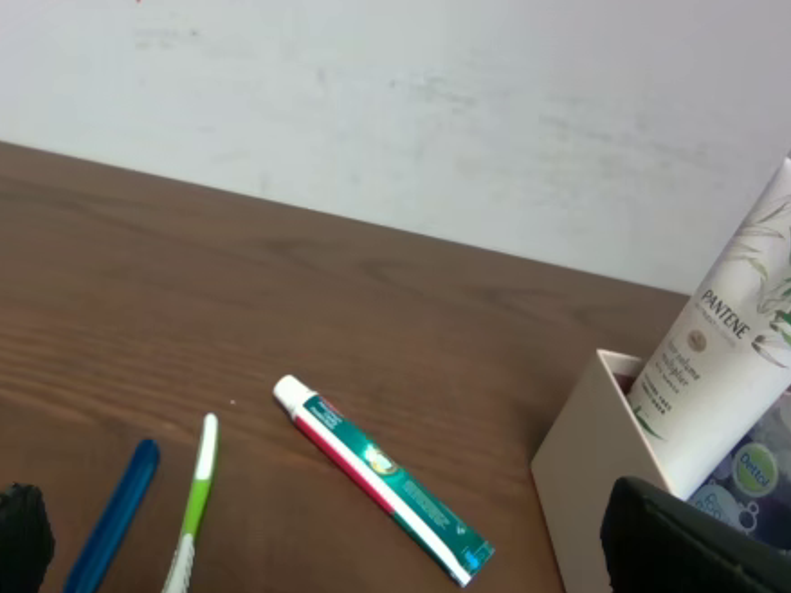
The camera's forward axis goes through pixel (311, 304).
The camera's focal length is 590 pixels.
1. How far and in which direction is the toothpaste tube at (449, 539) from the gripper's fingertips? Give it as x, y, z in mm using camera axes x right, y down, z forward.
[68, 82, 191]
